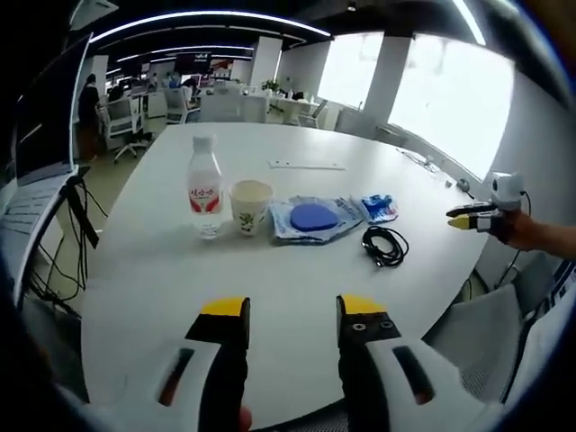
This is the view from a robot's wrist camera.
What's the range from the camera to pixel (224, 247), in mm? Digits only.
301
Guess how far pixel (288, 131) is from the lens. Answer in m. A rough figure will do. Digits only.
0.98
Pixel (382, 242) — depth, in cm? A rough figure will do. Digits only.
39
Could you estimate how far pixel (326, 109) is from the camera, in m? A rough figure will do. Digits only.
3.38
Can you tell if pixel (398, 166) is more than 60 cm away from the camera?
yes
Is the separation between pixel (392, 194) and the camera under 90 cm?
yes
